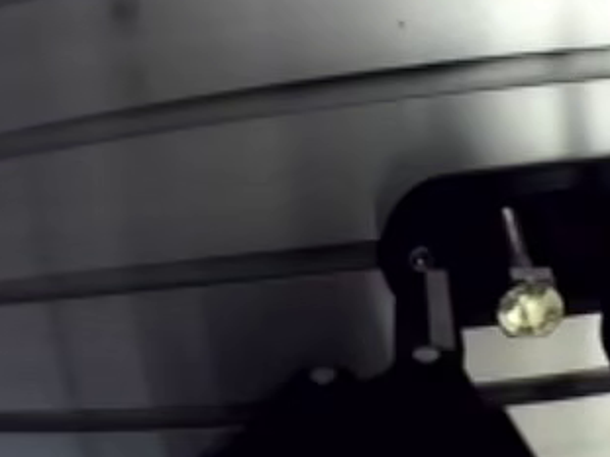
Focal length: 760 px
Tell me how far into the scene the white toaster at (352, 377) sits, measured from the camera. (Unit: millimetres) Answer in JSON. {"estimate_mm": null}
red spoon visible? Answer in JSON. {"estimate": false}
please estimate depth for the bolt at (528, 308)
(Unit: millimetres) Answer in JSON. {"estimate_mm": 171}
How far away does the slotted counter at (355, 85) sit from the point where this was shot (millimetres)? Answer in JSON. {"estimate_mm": 221}
